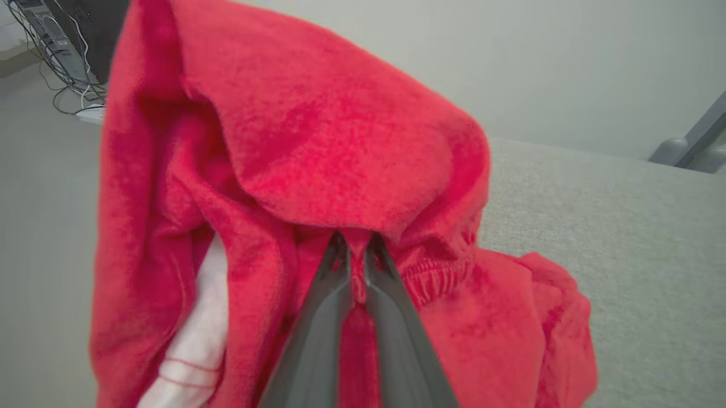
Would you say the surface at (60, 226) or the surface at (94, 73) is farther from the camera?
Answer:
surface at (94, 73)
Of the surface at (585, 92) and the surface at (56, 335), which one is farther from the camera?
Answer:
surface at (56, 335)
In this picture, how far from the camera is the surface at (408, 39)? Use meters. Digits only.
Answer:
0.525
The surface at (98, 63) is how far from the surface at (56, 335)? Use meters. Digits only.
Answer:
1.473
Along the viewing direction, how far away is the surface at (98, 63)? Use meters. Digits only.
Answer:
1.358
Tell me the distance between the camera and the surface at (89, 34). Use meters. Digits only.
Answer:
1.292
